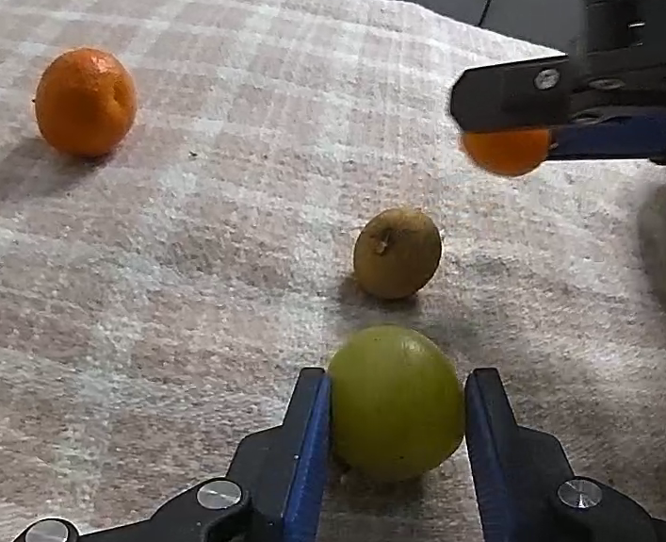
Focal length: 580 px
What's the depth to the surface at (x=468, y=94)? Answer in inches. 6.0 inches.
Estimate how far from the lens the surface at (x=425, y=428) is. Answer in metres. 0.116 metres.
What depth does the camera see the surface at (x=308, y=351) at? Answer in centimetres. 15.5 centimetres.
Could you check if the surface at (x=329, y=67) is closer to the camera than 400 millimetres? Yes.
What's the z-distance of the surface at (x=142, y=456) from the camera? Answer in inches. 4.9 inches.
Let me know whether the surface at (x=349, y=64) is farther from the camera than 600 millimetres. No.
